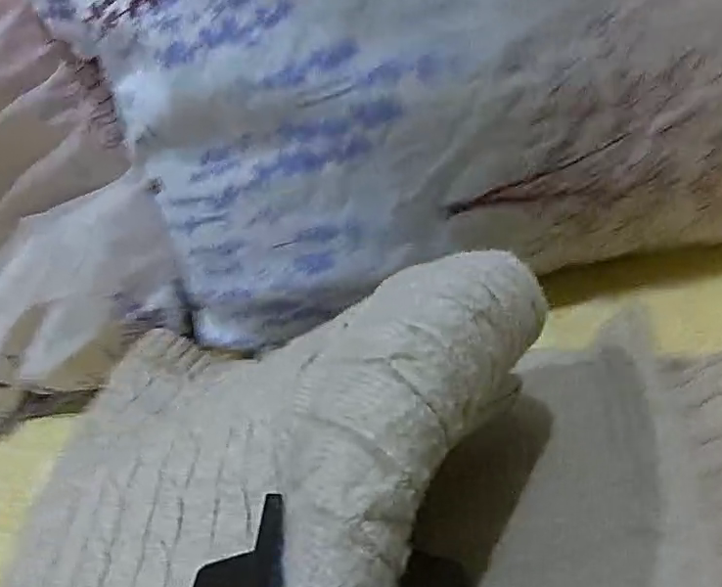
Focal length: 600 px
Can you see the sweater? Write 1 for yes and 0 for no.
1
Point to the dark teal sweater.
No dark teal sweater in view.
In this picture, how far from the camera is the surface at (574, 67)? (in mm) Roughly is fine.
About 167 millimeters.
Distance of the surface at (112, 190) from the lens? (in mm) Roughly is fine.
About 295 millimeters.
